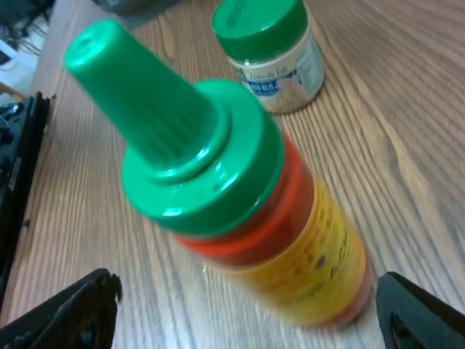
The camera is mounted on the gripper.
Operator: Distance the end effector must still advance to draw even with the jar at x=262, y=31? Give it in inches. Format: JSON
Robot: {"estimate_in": 6.0}
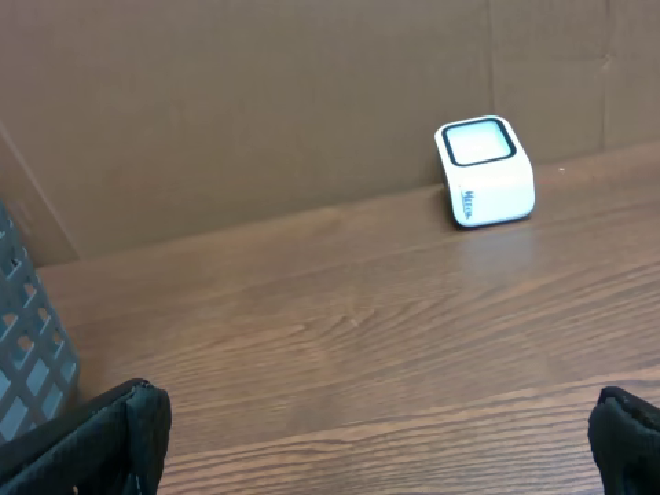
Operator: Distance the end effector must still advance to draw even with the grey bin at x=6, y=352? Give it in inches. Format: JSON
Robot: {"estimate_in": 5.6}
